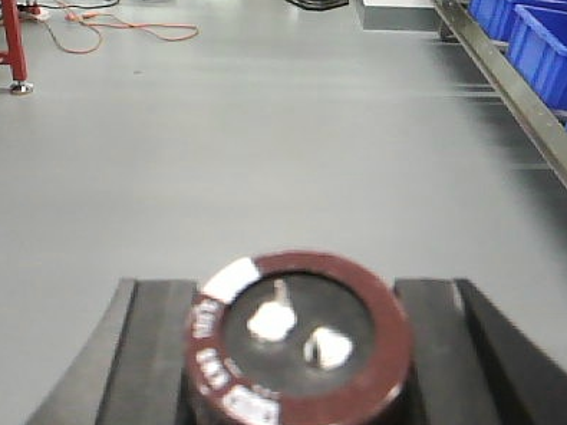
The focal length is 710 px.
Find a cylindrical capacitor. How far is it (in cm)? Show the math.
Location: (299, 339)
Edge pixels: (188, 378), (405, 378)
Apparent size = 405 − 188 = 217 px
Real size ≈ 2.8 cm
Distance from the camera = focal length × real size / apparent size = 710 × 2.8 / 217 = 9.2 cm
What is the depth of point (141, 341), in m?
0.10
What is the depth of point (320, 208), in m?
1.92
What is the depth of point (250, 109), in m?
2.40
